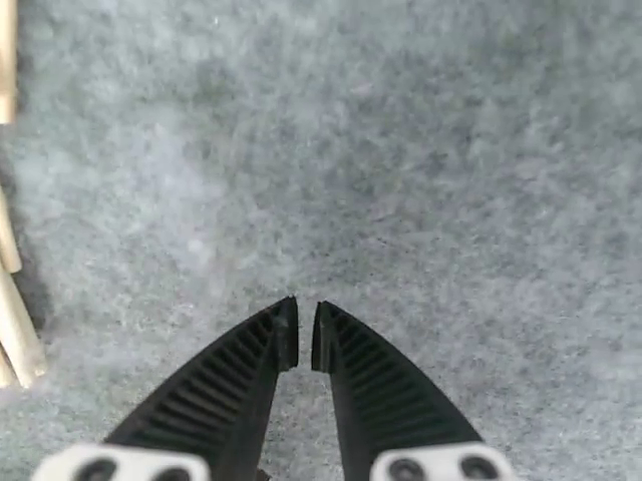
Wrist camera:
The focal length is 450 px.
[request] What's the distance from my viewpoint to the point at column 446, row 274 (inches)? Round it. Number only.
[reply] 5
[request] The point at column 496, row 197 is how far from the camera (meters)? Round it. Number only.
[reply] 0.13
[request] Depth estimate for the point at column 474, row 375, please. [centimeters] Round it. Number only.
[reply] 15
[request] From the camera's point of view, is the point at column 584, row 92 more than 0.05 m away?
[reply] Yes
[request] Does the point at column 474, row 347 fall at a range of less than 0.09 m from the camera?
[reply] No
